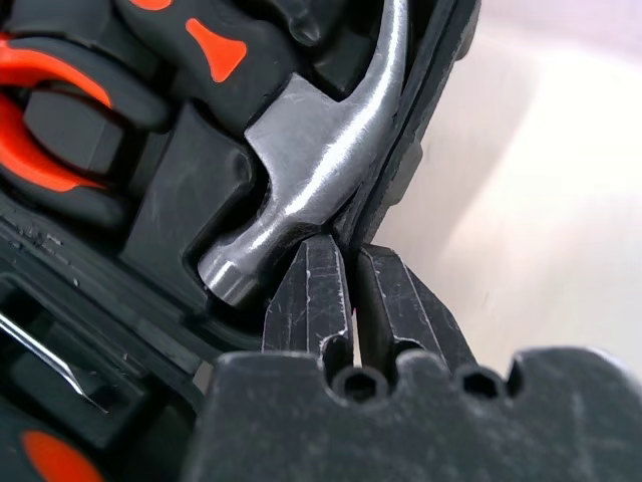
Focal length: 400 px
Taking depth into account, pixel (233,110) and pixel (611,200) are 13.3 centimetres apart.
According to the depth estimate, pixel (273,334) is 6.8 centimetres from the camera.
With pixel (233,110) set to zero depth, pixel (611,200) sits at 2.6 centimetres.
